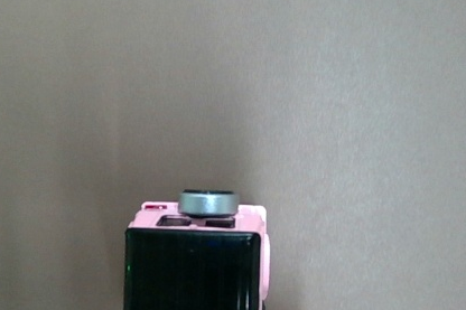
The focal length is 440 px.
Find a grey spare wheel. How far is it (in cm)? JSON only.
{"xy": [208, 202], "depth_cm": 14.6}
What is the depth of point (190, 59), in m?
0.179
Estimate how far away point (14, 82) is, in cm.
18.4
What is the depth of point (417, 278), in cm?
18.0
